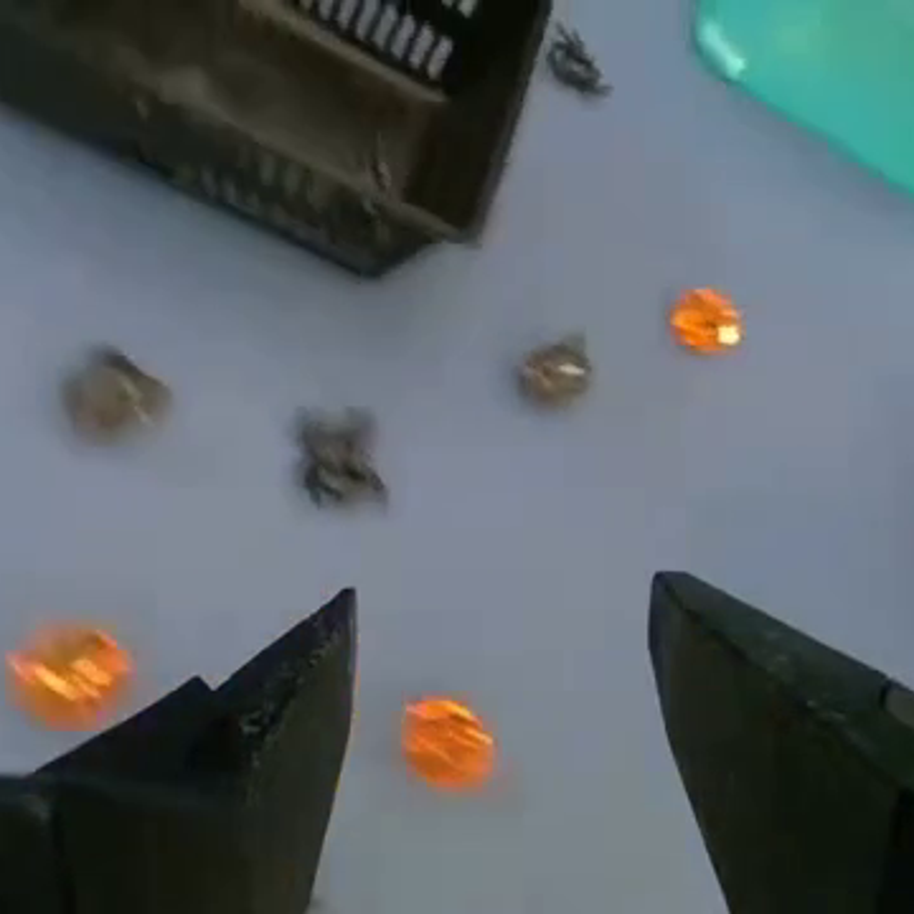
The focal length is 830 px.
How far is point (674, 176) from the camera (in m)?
0.33
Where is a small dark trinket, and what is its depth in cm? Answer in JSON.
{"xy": [341, 481], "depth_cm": 23.0}
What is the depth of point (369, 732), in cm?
21.6
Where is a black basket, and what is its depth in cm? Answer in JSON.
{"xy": [318, 112], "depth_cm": 26.9}
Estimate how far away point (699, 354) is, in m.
0.30
